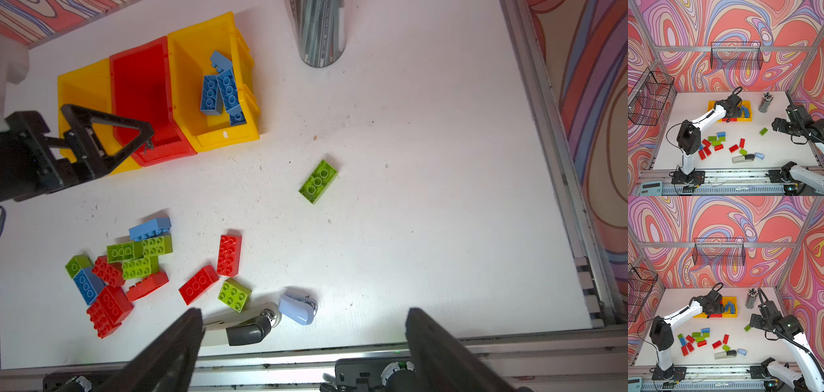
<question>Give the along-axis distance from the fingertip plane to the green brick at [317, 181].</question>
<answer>The approach depth from the fingertips to the green brick at [317, 181] is about 26.9 centimetres.</answer>
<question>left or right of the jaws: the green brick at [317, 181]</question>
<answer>The green brick at [317, 181] lies to the gripper's right.</answer>
